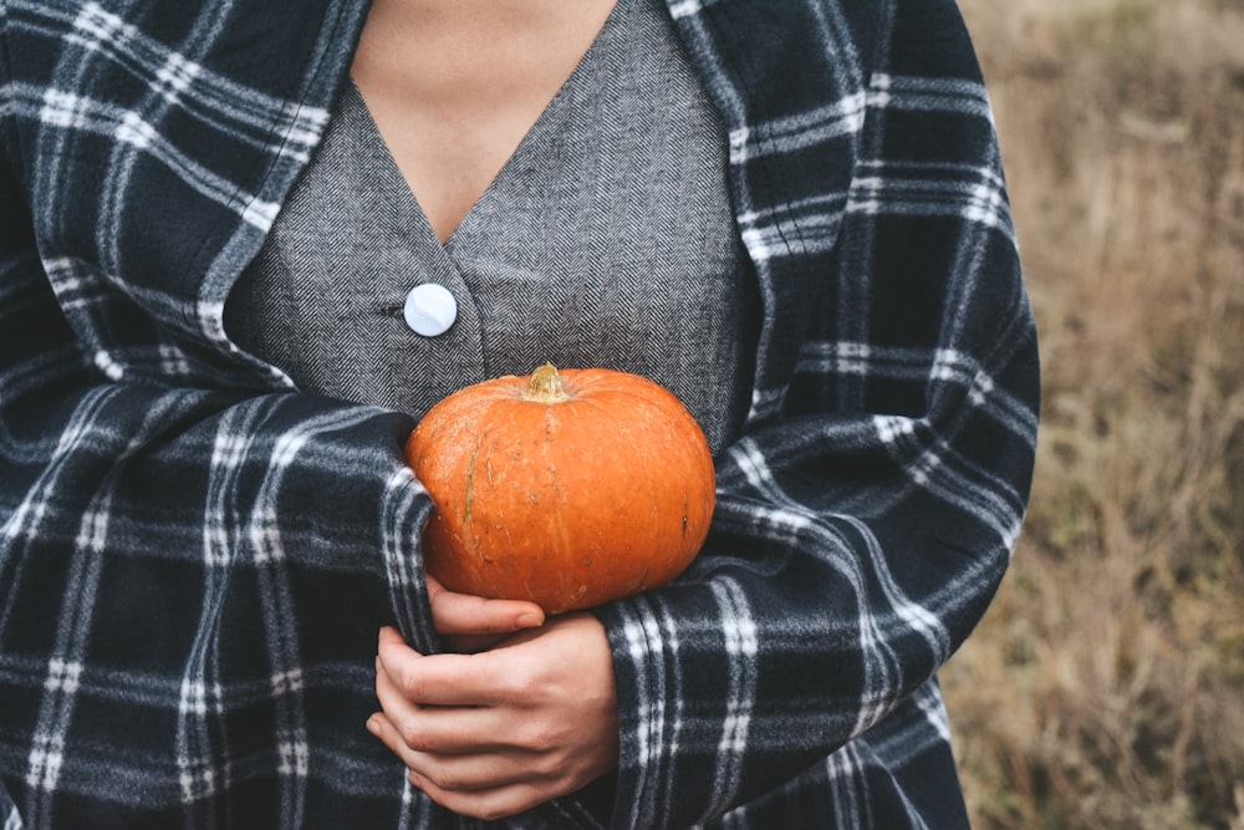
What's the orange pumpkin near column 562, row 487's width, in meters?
0.145m

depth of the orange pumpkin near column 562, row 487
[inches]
37.2in

